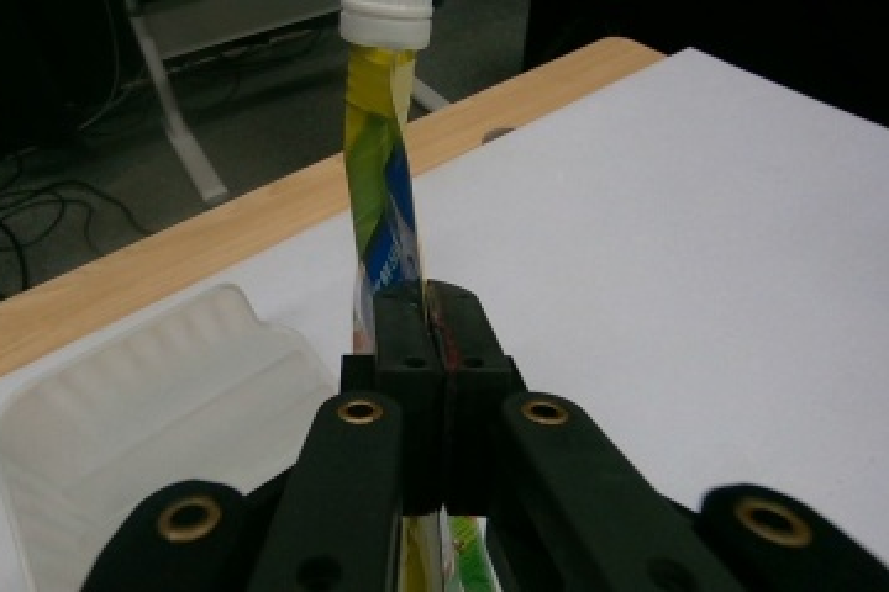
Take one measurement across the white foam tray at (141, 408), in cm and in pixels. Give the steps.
True size: about 16.4 cm
Edge pixels: (9, 512), (304, 342)
Size in the image = sqrt((304 - 9)^2 + (512 - 342)^2) = 340 px
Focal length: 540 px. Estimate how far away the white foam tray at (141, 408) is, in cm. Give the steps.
Distance from the camera = focal length * true size / size in the image = 540 * 16.4 / 340 = 26.0 cm
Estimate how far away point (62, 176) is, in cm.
158.3
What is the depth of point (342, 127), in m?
1.59
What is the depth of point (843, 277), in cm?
36.0
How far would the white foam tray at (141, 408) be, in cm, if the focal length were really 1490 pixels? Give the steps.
Distance from the camera = focal length * true size / size in the image = 1490 * 16.4 / 340 = 71.9 cm
